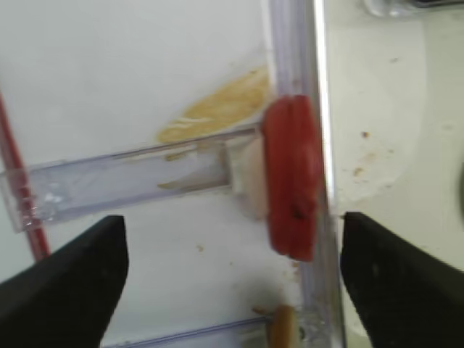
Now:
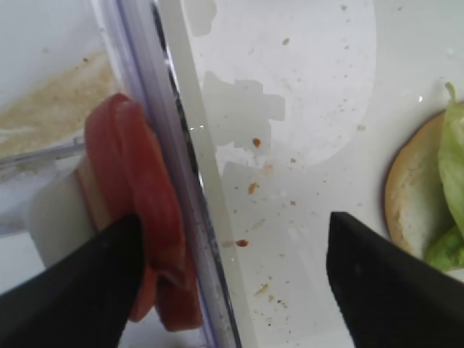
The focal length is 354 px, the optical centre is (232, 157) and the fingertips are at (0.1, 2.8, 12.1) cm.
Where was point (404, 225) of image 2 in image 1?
out of view
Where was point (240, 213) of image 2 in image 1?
[345, 191]
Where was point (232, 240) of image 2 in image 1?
[337, 213]
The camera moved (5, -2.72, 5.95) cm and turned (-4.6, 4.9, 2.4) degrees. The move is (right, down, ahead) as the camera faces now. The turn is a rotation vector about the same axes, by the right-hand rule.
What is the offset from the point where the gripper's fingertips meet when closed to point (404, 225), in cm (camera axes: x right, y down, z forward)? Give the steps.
In image 1: out of view, so can't triangulate
Depth ≈ 17.4 cm
Right of the camera = (x − centre x) × depth ÷ focal length = (404 − 232) × 17.4 ÷ 354 = 8.5 cm
Down from the camera = (y − centre y) × depth ÷ focal length = (225 − 157) × 17.4 ÷ 354 = 3.3 cm
From the fingertips = (right, down, depth) − fingertips = (8.5, 3.3, 17.4) − (0.1, 2.8, 12.1) = (8.4, 0.5, 5.3) cm
Between the fingers? no
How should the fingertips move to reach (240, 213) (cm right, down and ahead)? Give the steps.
In image 1: (345, 191)
Lens distortion: small
With the camera's turn undone = (345, 191) rotated by (4.6, -4.9, -2.4) degrees = (313, 158)
Disparity in x = 313 − 240 = 73 px
Pixels from centre = 313 − 232 = 81 px
Depth = (focal length × move right − pixels from centre × move ahead) ÷ disparity = (354 × 5 − 81 × 5.95) ÷ 73 = (1770 − 481.95) ÷ 73 = 1288.05 ÷ 73 = 17.6 cm
Right of the camera = (x − centre x) × depth ÷ focal length = (240 − 232) × 17.6 ÷ 354 = 0.4 cm
Down from the camera = (y − centre y) × depth ÷ focal length = (213 − 157) × 17.6 ÷ 354 = 2.8 cm
From the fingertips = (right, down, depth) − fingertips = (0.4, 2.8, 17.6) − (0.1, 2.8, 12.1) = (0.3, 0.0, 5.5) cm
Between the fingers? no
